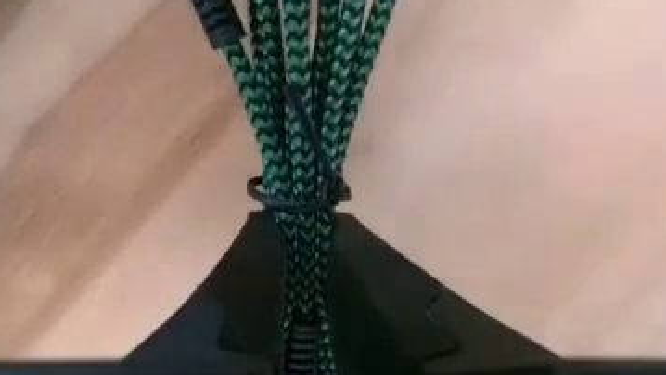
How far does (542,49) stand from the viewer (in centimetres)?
13.1

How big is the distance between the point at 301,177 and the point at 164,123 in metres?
0.051

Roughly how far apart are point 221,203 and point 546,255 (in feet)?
0.240

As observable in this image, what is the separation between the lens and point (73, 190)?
129 mm

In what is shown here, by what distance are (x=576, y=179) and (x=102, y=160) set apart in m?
0.104

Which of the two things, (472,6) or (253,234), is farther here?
(472,6)

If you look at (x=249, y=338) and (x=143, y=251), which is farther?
(x=143, y=251)

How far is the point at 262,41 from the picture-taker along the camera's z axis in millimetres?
86

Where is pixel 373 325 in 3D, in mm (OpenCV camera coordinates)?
(4, 16, 73)

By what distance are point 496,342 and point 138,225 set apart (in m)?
0.090

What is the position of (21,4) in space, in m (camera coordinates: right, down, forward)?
(-0.067, -0.039, 0.119)

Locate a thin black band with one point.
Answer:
[297,197]

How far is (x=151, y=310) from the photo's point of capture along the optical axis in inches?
5.41

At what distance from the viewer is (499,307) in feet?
0.472

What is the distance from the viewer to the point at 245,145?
5.13 inches

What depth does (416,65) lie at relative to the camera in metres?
0.130

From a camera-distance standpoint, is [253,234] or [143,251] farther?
[143,251]

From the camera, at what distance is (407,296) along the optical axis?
0.247ft
